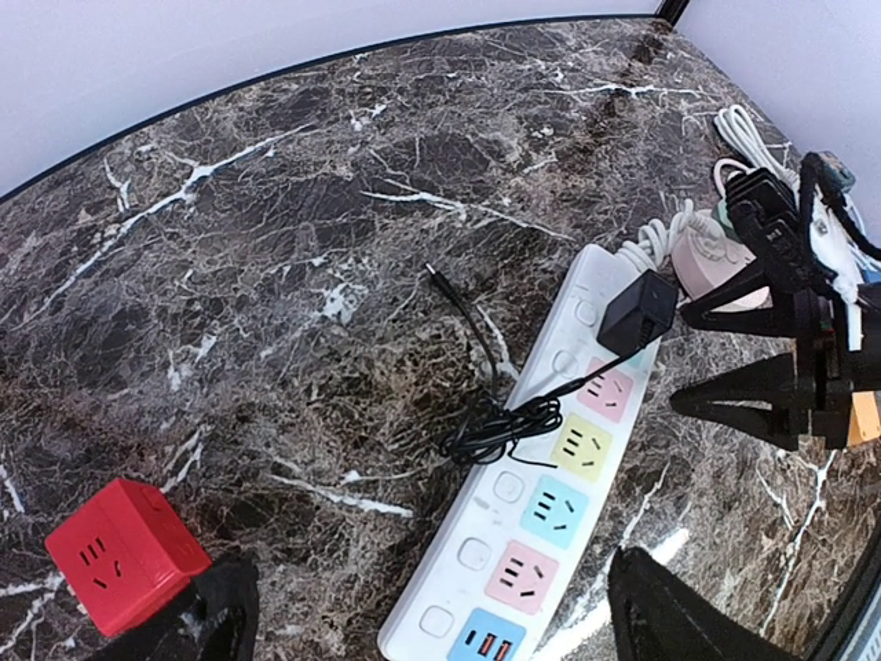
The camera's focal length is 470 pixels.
- Along the gripper's pointing direction, how far is the fingertip plane from the black adapter @ column 640, row 313? In centimeters, please. A rough figure will do.
- 17 cm
- Starting from the current fingertip position, how should the arm move in the gripper frame to reach the red cube @ column 124, row 551? In centimeters, please. A rough figure will do.
- 15 cm left, 8 cm down and 5 cm forward
- hmm, the black adapter @ column 640, row 313... left of my hand or right?
- Right
